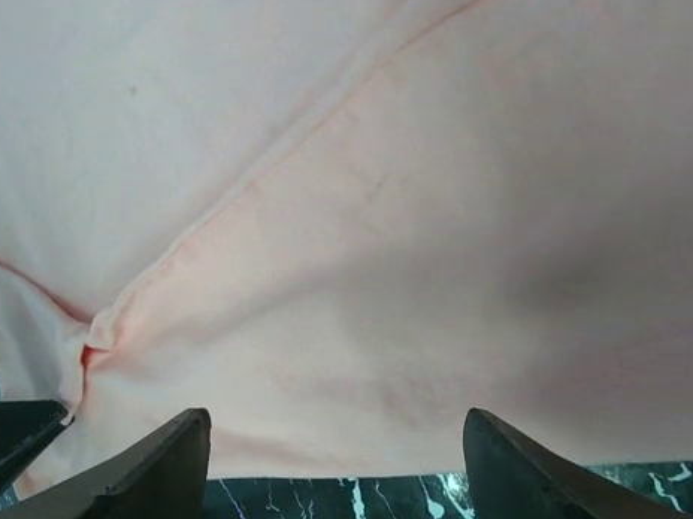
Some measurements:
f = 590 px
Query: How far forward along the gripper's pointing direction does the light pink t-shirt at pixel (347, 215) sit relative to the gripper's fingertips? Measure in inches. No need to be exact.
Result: 3 inches
